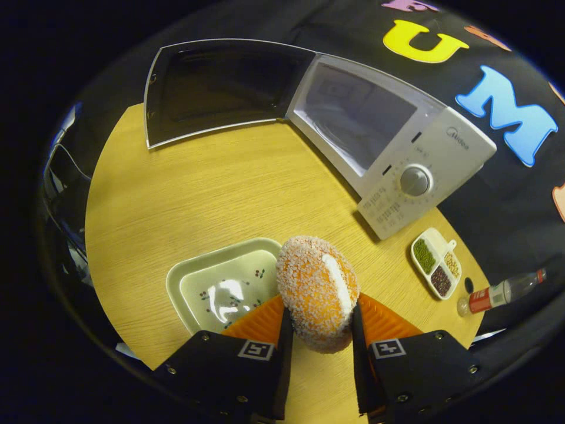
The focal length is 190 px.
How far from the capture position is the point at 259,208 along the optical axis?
26.4 centimetres

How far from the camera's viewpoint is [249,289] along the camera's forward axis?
190mm

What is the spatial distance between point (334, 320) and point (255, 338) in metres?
0.051

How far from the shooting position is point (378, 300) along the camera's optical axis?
21.2 cm

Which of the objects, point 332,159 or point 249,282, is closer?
point 249,282

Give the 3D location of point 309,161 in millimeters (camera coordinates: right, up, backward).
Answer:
(52, 116, -363)

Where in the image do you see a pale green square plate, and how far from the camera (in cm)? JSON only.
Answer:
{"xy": [219, 290], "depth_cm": 18.1}

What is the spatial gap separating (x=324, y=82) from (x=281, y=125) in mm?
166

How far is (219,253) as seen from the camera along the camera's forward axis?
0.198m

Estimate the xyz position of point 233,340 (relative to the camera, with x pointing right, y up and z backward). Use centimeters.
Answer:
(-2.9, -7.1, -7.1)

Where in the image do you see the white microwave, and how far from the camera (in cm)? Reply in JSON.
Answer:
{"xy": [414, 152], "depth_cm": 18.1}

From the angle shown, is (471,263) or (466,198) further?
(466,198)

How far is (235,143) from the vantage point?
34.3 cm

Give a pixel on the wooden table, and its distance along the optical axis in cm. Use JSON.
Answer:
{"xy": [225, 188], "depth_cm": 27.1}

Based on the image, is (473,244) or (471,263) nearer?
(471,263)

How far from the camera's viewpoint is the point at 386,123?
0.237 meters

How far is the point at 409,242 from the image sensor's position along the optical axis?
29.6cm

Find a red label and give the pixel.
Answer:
(481, 301)

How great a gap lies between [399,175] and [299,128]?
29.6 cm

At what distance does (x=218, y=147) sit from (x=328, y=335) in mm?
356

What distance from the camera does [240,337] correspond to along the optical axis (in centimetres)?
7.9
